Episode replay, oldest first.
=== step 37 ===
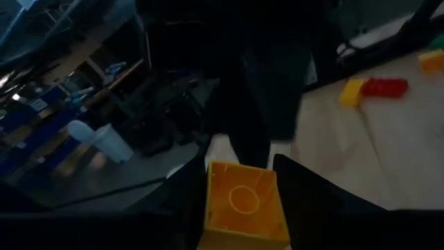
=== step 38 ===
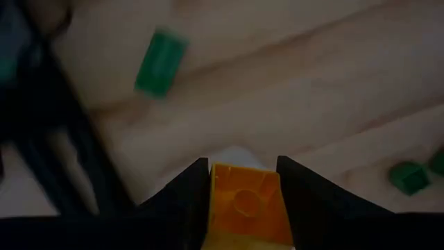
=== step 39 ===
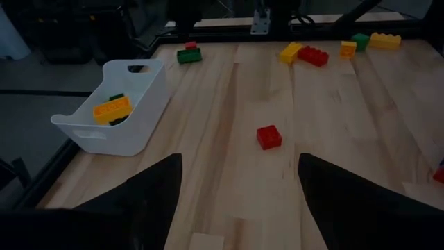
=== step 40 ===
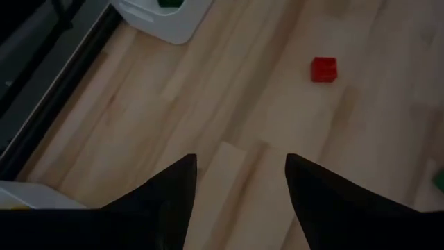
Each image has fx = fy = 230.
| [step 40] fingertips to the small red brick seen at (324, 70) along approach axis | 24 centimeters |
